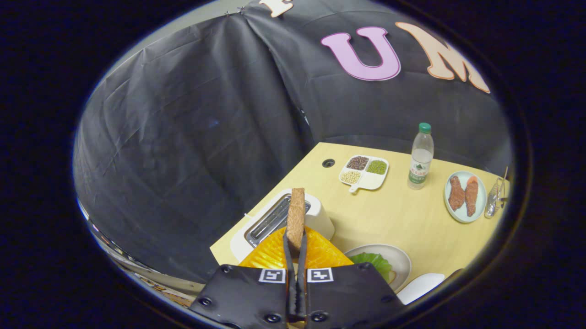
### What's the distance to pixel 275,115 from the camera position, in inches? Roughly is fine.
~28 in.

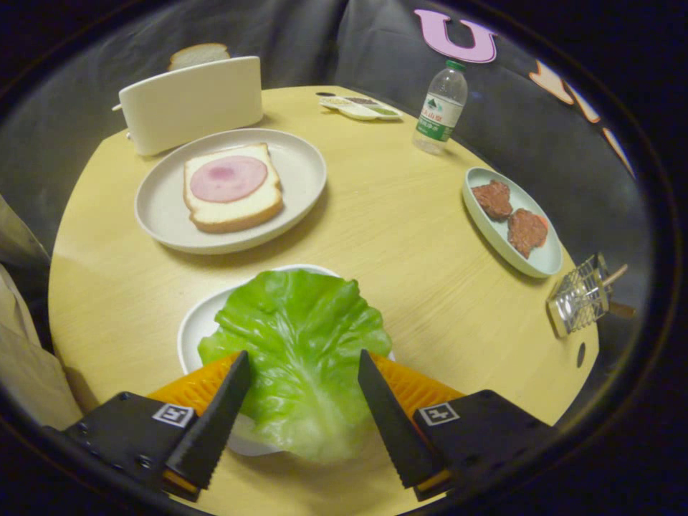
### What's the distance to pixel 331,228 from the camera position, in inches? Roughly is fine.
~9 in.

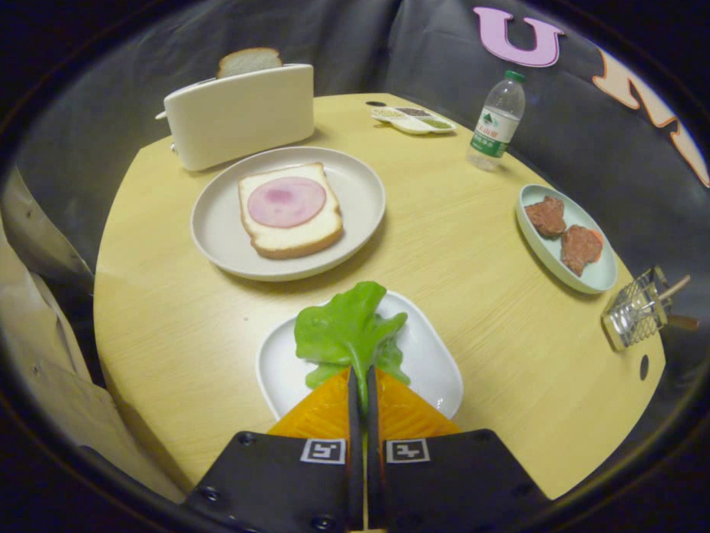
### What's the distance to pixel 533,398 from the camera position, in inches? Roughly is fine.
~6 in.

